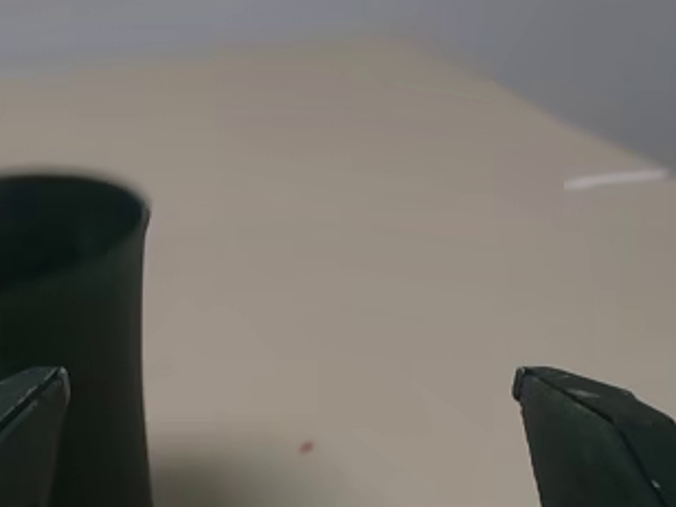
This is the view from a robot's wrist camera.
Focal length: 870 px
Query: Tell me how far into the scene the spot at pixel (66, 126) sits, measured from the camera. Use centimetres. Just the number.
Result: 72.5
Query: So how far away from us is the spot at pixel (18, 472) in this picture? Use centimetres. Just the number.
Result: 9.8
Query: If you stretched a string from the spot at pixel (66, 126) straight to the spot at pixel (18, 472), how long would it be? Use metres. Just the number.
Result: 0.671
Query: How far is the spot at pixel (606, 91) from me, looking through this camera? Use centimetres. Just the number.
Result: 161.3
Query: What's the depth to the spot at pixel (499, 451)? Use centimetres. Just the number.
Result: 28.6
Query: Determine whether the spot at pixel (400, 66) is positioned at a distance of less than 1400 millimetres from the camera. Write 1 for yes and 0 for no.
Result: 1
